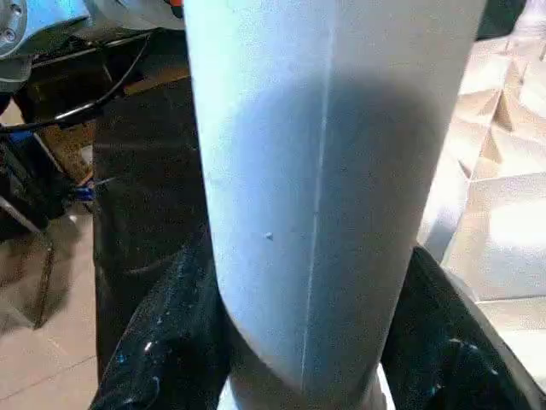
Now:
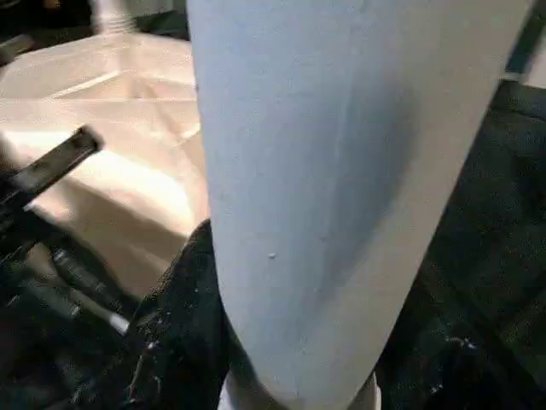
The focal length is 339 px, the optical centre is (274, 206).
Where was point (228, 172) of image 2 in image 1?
moved
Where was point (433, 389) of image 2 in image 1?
on the gripper
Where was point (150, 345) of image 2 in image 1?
on the gripper
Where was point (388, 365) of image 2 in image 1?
on the gripper
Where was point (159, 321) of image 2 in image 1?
on the gripper
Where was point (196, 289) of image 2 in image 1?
on the gripper
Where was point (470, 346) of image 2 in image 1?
on the gripper
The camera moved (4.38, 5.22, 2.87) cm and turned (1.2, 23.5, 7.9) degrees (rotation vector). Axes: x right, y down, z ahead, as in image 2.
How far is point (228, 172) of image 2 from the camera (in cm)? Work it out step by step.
Match in image 1: it moved, so can't triangulate
Estimated depth ≈ 5.4 cm
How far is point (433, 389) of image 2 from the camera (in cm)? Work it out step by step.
Match in image 1: it moves with the camera, so can't triangulate
Estimated depth ≈ 6.4 cm
